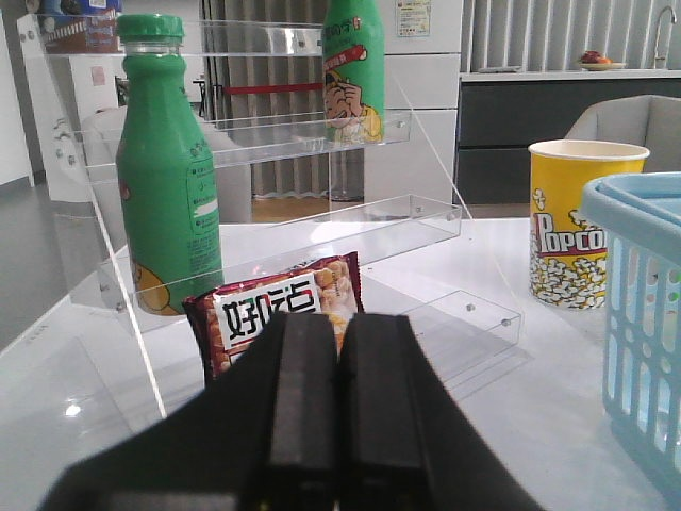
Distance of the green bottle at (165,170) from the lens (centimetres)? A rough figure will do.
35 cm.

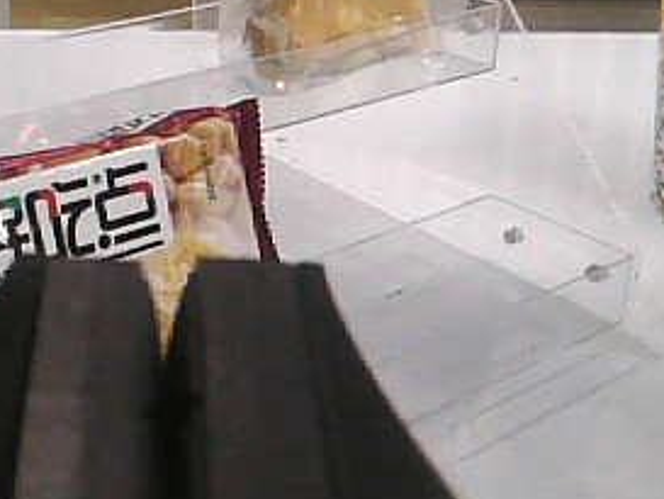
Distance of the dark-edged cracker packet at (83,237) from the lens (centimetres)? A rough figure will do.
37 cm.

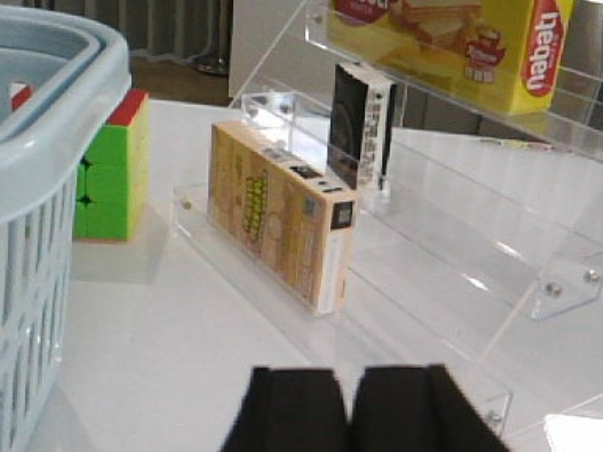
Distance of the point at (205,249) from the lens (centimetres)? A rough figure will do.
58 cm.

